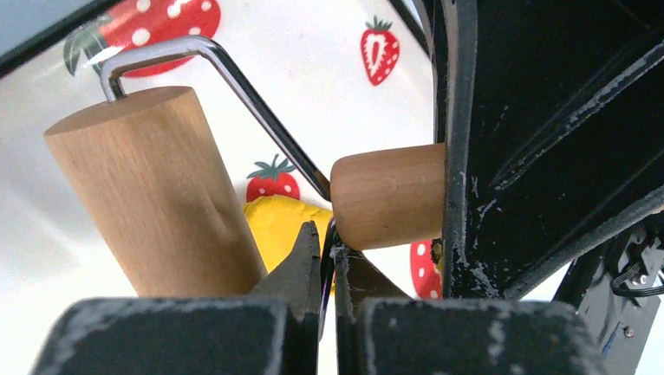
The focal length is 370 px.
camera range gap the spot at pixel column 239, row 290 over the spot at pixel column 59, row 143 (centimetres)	2.2
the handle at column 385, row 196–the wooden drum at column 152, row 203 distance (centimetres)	6.0
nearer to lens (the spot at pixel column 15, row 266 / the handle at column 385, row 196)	handle at column 385, row 196
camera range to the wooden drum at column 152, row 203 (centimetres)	9.5
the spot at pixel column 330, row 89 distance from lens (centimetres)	23.4
